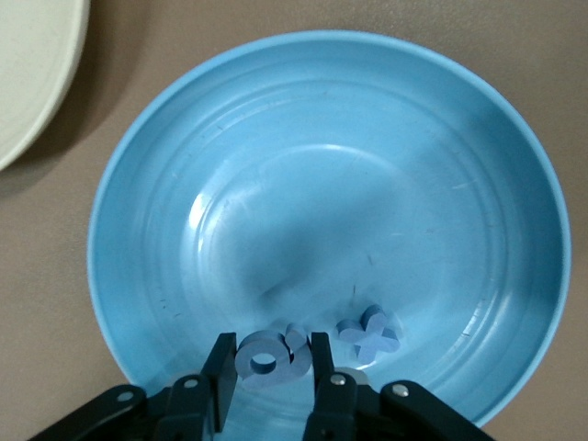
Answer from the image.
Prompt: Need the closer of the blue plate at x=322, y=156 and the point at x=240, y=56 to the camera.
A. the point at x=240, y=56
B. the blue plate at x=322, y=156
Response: A

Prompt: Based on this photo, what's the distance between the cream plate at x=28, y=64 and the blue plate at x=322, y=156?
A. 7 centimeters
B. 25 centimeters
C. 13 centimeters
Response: C

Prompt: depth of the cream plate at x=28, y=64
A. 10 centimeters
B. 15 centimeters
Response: B

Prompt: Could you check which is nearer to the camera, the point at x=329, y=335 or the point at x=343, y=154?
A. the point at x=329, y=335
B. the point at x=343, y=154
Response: B

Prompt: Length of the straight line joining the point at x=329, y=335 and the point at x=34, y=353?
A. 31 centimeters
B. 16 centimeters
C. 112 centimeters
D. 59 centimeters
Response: B

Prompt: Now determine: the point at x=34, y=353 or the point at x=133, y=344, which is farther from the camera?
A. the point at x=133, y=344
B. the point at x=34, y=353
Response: B

